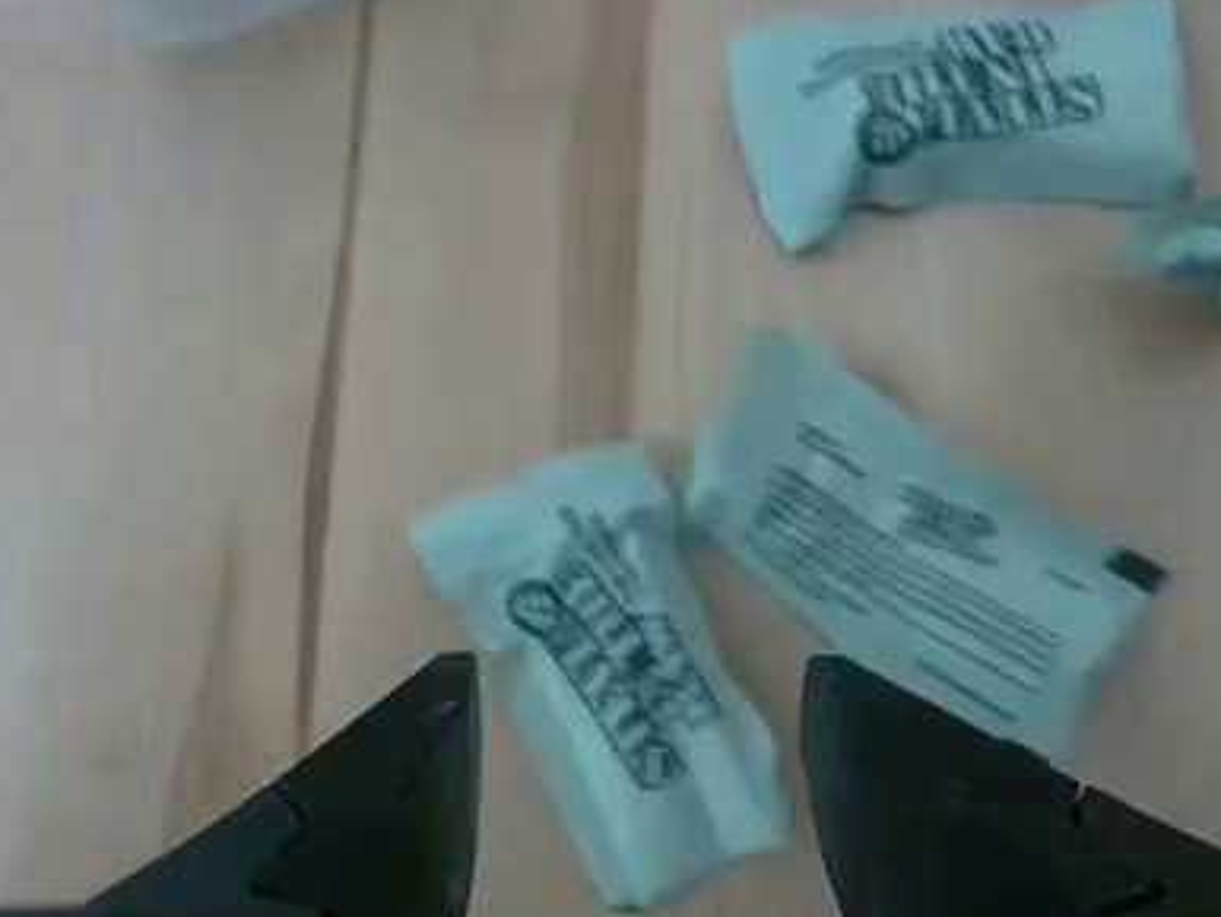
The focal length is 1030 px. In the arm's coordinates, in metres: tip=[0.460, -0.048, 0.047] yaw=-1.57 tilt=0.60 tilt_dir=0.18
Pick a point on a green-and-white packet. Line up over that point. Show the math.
Green-and-white packet: at (547, 553)
Where the gripper would land: (653, 712)
Offset right in the picture ≈ -0.013 m
Offset up in the picture ≈ 0.021 m
Picture right, in the arm's axes = (cos(yaw), sin(yaw)) = (cos(-1.57), sin(-1.57)) = (0.001, -1.000)
Picture up, in the arm's axes = (-sin(yaw), cos(yaw)) = (1.000, 0.001)
Move = offset right * picture right + offset up * picture up = -0.013 * (0.001, -1.000) + 0.021 * (1.000, 0.001) = (0.021, 0.013) m
New position = tip + move = (0.460, -0.048) + (0.021, 0.013) = (0.481, -0.035) m
Length of the move = sqrt(0.021^2 + 0.013^2) = 0.025 m
Lined up before the move (within 0.02 m)? 0.025 >= 0.02, so no
